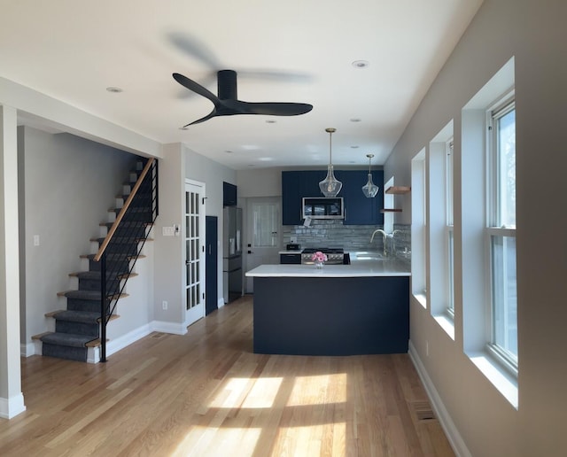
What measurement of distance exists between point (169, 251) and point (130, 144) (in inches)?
58.5

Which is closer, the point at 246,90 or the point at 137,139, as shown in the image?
the point at 246,90

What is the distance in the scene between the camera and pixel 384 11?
200 centimetres

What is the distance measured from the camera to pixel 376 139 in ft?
16.6

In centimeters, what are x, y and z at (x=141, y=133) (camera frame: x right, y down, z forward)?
(-168, -112, 459)

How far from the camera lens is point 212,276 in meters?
6.41

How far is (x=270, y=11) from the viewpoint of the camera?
6.59 feet

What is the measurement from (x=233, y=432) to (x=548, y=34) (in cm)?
273

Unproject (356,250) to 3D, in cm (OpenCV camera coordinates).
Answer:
(141, 42, 749)

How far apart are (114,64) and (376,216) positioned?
5539mm

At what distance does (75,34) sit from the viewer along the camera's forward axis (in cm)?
223

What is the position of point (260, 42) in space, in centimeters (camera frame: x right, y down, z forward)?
(-14, -112, 235)

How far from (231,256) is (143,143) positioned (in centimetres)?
300

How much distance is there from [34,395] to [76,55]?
8.99 ft

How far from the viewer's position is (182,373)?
12.3 ft

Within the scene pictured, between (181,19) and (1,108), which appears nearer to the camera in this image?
(181,19)

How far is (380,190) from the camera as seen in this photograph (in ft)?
23.9

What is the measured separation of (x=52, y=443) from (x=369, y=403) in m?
2.25

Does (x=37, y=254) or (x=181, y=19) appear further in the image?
(x=37, y=254)

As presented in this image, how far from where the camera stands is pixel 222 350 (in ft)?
14.5

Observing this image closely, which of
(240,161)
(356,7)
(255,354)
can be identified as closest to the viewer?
(356,7)

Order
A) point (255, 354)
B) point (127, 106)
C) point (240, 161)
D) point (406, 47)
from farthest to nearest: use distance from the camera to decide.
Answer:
point (240, 161), point (255, 354), point (127, 106), point (406, 47)

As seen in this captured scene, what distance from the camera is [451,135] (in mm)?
2949
